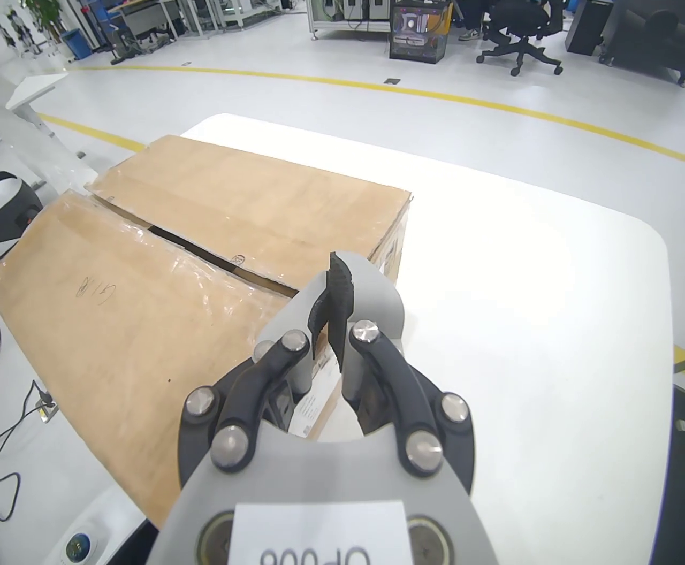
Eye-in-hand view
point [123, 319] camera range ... 15.9 cm
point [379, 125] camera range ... 169.9 cm
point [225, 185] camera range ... 22.4 cm
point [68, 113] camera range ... 258.1 cm
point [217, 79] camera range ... 248.5 cm
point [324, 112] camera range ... 186.8 cm
